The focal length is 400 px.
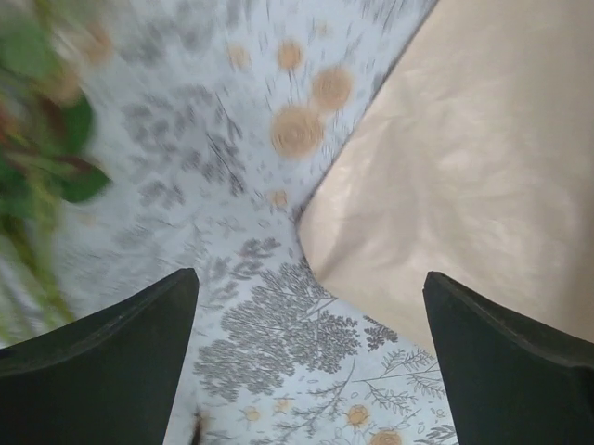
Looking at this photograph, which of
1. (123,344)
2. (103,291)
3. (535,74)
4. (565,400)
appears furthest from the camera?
(103,291)

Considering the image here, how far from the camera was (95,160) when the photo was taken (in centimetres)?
31.2

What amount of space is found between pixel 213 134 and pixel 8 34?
132 millimetres

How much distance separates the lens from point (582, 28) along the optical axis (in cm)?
27.8

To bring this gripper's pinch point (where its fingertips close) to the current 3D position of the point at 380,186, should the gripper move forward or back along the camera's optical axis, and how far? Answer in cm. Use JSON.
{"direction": "forward", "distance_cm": 15.8}

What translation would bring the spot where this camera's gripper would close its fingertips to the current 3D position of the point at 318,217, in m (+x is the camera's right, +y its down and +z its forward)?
(0.012, -0.024, 0.165)

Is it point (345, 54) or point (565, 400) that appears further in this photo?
point (345, 54)

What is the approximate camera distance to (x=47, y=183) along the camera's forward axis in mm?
288

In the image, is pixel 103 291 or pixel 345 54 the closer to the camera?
pixel 345 54

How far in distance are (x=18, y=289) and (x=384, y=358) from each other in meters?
0.31

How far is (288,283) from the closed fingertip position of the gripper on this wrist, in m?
0.18

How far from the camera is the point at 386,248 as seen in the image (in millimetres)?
316

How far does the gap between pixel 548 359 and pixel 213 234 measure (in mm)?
275

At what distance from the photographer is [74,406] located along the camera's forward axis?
76 mm

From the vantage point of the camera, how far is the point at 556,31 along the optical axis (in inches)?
10.99

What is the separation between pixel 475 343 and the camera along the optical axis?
0.330 ft

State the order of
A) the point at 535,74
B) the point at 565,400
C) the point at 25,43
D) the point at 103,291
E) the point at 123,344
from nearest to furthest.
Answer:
1. the point at 565,400
2. the point at 123,344
3. the point at 25,43
4. the point at 535,74
5. the point at 103,291

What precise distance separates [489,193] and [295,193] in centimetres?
15.0

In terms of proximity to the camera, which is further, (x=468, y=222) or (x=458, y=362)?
(x=468, y=222)

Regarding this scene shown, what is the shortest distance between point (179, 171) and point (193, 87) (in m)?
0.06

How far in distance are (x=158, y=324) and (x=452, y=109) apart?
0.862 ft

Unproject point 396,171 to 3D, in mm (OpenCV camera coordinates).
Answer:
(77, -39, 304)

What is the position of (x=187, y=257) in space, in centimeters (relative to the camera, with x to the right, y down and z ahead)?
(-8.7, 2.8, 32.5)

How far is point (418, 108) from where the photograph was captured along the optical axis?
29.4 centimetres

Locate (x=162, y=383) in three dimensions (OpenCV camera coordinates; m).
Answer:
(-0.039, 0.047, 0.118)

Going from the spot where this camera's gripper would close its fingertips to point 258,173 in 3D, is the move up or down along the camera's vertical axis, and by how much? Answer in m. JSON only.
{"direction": "up", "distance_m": 0.058}

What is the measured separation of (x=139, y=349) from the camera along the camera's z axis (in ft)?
0.34
